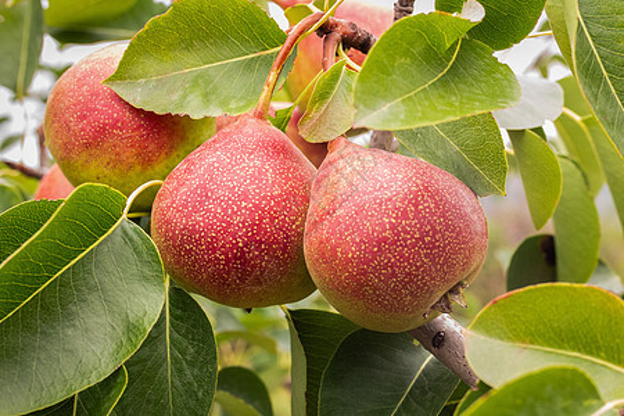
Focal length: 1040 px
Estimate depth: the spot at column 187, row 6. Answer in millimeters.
Around 432 millimeters.
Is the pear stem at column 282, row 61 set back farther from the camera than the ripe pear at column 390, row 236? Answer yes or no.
yes
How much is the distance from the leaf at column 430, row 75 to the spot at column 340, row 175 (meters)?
Close to 0.051 meters.
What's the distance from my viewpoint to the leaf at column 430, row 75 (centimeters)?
The depth is 38.0 centimeters.
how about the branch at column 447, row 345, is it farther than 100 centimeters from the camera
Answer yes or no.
no
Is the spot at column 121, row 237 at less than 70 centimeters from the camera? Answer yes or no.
yes
